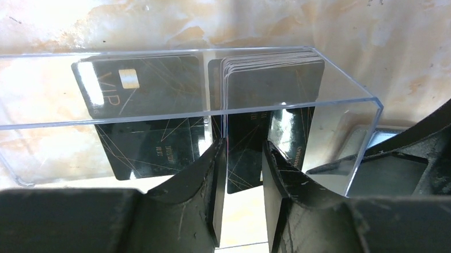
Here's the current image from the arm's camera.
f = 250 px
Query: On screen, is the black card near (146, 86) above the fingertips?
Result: Yes.
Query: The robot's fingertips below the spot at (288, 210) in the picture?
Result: No.
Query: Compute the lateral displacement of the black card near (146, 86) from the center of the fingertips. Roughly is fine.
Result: Something like 5 cm to the left.
